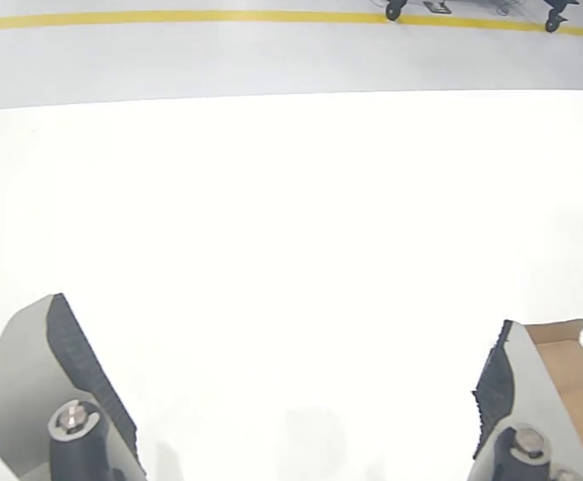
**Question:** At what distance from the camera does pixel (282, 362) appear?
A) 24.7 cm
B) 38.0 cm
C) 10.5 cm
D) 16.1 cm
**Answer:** A)

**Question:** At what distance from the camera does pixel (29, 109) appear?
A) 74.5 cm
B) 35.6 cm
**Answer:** B)

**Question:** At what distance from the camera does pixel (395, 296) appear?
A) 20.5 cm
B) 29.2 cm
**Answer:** B)

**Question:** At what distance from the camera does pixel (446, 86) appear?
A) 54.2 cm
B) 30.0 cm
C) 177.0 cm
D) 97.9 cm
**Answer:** C)

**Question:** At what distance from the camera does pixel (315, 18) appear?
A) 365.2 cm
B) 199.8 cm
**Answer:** B)

